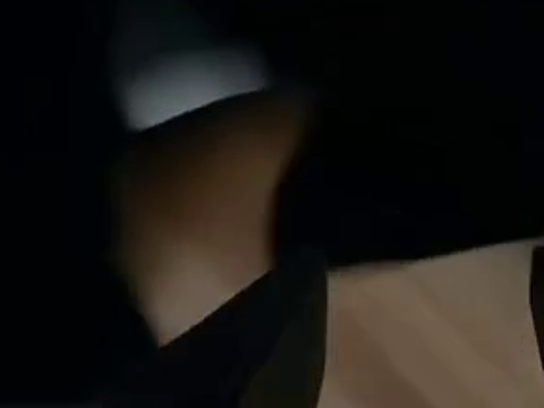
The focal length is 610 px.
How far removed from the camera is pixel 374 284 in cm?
20.8

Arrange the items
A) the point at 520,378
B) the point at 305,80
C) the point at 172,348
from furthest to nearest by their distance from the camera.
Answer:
the point at 305,80 → the point at 520,378 → the point at 172,348

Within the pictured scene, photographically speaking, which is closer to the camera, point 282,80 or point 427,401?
point 427,401

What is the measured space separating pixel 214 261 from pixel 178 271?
1.2cm

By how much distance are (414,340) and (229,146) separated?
0.322 feet

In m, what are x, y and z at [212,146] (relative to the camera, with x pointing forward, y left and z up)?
(0.236, 0.022, 0.022)

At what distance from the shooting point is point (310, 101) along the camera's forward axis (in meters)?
0.24

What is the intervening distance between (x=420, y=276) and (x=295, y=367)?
0.445 ft

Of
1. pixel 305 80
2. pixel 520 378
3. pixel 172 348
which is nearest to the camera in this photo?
pixel 172 348

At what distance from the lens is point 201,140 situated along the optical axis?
0.24 metres

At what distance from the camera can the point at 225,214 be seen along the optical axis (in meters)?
0.22

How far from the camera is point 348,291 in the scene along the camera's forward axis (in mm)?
207

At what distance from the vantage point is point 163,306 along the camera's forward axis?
0.21m

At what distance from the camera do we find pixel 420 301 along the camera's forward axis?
20.4 cm

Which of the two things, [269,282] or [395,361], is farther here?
[395,361]

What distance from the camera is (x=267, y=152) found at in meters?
0.23

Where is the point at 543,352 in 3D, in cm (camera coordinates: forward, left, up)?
(9.3, -4.3, -2.4)

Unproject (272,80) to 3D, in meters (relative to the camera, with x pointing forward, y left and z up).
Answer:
(0.238, -0.001, 0.048)

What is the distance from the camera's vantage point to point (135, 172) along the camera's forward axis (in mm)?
233

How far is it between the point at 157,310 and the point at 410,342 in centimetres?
8.3

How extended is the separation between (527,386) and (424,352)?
3.5cm

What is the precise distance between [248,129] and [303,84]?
1.09 inches

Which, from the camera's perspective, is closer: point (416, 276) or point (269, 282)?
point (269, 282)
